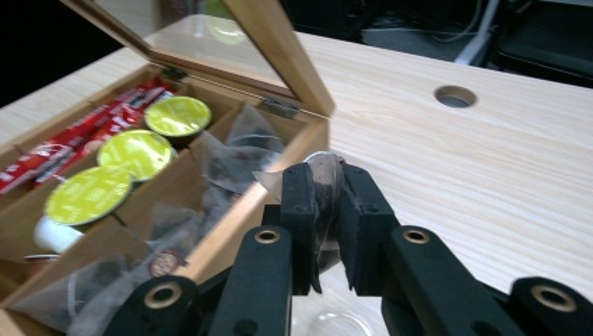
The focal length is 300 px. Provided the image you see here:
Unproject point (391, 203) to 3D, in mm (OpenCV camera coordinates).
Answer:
(88, 32, 276)

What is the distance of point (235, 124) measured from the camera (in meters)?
0.256

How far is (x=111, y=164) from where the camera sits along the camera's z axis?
0.766ft

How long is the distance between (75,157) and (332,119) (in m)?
0.259

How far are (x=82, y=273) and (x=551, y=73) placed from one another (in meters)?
1.083

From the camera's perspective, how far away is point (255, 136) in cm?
24.4

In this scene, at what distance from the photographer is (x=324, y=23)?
67.28 inches

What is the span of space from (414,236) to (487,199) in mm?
246

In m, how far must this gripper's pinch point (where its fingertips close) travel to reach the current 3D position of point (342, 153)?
0.220

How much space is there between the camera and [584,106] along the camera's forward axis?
35.0cm

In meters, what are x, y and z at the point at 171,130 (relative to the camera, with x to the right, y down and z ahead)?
(-0.104, -0.032, 0.254)

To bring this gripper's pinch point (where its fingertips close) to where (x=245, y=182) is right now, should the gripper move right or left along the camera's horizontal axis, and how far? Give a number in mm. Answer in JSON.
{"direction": "left", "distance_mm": 44}

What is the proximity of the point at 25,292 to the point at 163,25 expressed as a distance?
208 millimetres

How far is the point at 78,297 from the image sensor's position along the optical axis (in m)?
0.173

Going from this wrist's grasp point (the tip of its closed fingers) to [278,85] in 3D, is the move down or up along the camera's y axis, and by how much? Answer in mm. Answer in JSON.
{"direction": "up", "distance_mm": 75}

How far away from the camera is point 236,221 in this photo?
18.5 cm

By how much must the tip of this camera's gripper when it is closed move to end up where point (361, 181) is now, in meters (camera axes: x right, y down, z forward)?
(0.011, -0.004, -0.020)

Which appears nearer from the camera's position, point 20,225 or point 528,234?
point 20,225

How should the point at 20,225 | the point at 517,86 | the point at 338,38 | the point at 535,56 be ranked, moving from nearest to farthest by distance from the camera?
the point at 20,225 < the point at 517,86 < the point at 535,56 < the point at 338,38

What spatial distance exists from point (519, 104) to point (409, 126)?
142 millimetres

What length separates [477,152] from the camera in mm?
312

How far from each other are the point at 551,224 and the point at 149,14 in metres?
0.372

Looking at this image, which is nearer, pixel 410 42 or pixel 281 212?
pixel 281 212

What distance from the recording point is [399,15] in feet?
6.837

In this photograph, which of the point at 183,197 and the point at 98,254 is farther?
the point at 183,197

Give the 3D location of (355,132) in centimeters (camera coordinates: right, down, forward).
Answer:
(6.8, -4.2, 34.8)

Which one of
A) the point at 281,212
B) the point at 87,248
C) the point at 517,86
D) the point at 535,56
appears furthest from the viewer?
the point at 535,56
